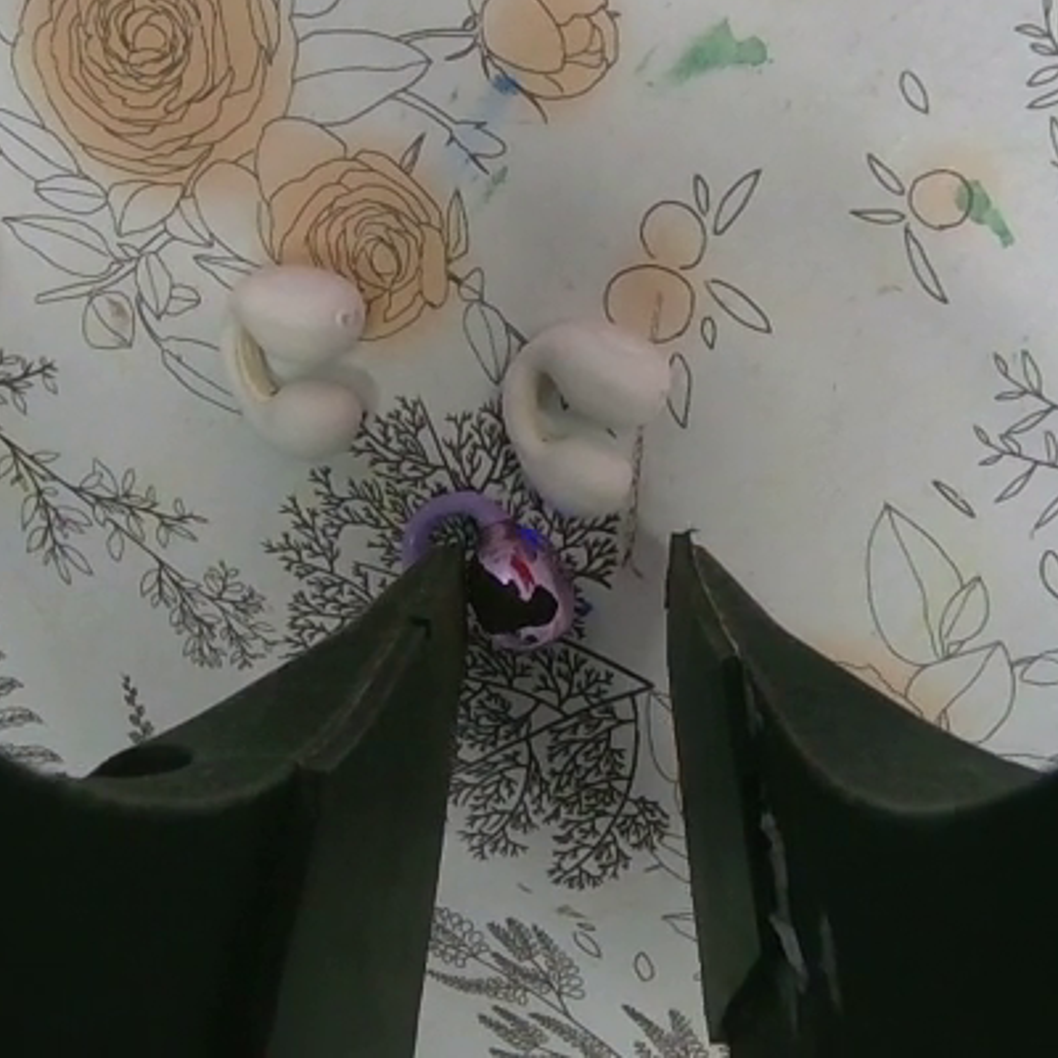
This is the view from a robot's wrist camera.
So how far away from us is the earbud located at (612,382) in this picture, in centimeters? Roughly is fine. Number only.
14
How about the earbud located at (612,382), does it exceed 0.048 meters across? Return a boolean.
False
